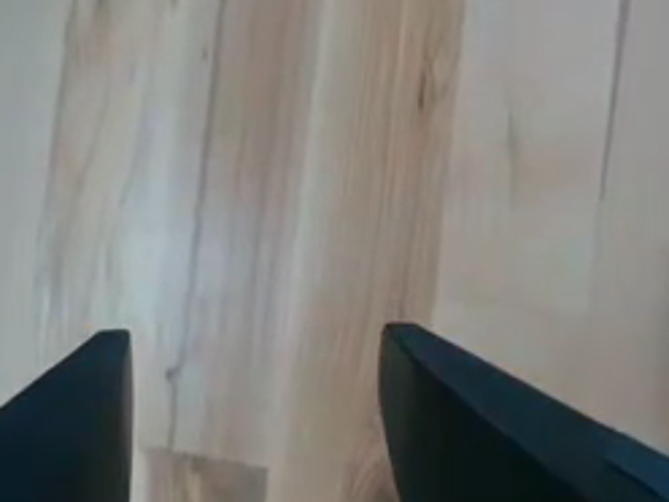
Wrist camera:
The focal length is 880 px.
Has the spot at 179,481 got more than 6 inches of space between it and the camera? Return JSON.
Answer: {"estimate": true}
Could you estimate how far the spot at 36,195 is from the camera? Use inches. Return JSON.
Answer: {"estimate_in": 11.3}
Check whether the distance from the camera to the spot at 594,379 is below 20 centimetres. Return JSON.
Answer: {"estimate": false}
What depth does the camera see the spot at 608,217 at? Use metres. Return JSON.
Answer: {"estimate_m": 0.272}
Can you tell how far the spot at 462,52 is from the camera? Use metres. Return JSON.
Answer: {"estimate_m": 0.277}
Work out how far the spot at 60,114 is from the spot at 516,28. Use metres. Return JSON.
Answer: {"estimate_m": 0.149}
